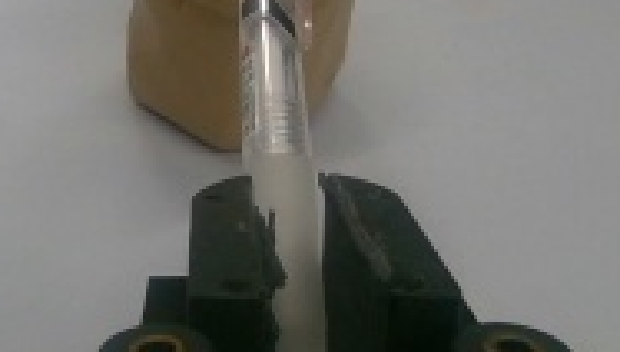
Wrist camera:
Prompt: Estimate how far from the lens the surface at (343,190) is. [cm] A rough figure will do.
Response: About 10cm.

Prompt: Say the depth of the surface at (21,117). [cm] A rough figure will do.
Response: About 25cm.

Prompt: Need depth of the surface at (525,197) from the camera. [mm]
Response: About 274mm.

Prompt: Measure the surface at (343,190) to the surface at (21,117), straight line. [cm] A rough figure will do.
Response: About 18cm.

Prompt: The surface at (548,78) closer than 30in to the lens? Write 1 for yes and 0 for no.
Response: 1

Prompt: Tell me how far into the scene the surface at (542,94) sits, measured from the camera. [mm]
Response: About 325mm.

